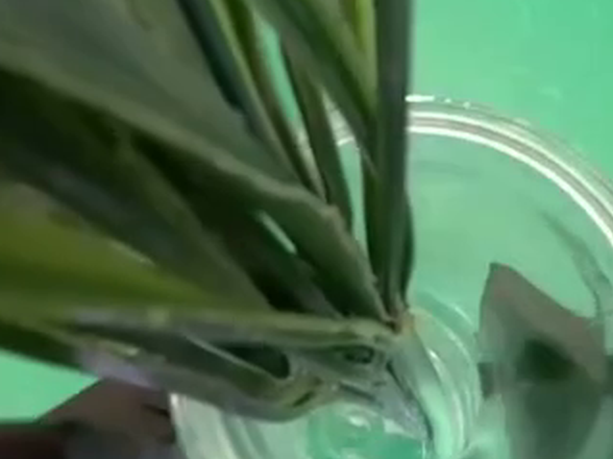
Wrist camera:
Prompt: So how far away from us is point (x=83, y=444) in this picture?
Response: Roughly 3.7 cm.

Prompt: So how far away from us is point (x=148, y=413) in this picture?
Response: Roughly 6.0 cm.

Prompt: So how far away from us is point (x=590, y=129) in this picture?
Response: Roughly 20.7 cm.

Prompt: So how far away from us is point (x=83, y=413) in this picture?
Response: Roughly 6.0 cm.

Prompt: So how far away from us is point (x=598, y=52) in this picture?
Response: Roughly 21.1 cm.

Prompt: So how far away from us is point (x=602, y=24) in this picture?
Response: Roughly 21.2 cm.

